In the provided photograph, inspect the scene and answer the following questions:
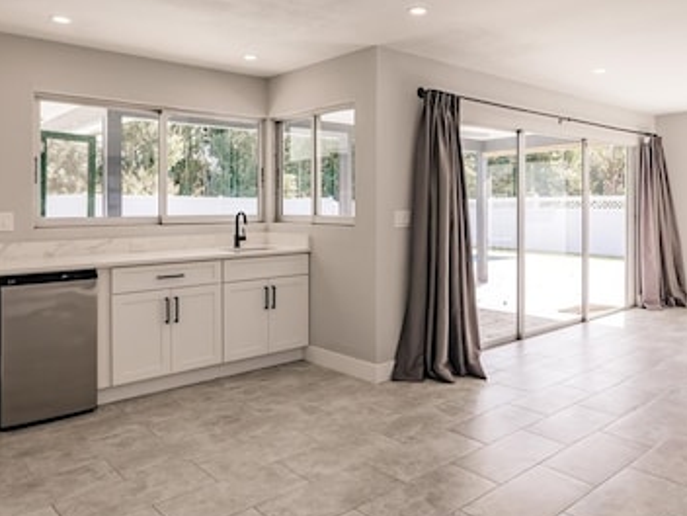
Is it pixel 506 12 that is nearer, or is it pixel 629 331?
pixel 506 12

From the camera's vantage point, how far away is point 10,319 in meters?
3.57

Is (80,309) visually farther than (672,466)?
Yes

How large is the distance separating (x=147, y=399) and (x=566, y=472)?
278 centimetres

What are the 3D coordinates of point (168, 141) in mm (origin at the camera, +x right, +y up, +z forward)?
(-1474, 1008, 4952)

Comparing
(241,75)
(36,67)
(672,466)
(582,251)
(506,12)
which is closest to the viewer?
(672,466)

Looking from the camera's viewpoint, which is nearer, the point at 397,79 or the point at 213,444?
the point at 213,444

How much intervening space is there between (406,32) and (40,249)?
3.02 metres

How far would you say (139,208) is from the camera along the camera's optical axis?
485 centimetres

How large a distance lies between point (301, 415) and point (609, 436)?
1849mm

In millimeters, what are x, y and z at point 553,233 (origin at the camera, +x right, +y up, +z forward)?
(2316, 279, 6126)

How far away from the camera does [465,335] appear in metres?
4.53

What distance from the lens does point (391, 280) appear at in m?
4.45

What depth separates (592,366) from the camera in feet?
15.2

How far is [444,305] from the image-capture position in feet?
14.6

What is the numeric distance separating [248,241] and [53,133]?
1774 mm

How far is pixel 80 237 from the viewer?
4488mm

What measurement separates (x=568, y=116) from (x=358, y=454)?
451 centimetres

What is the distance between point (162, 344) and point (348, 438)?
1.60m

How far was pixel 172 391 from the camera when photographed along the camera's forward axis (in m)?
4.33

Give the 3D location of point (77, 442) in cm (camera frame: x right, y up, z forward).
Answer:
(-148, -102, 344)

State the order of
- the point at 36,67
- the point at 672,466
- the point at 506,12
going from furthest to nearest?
1. the point at 36,67
2. the point at 506,12
3. the point at 672,466

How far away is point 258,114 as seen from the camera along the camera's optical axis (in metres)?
5.33
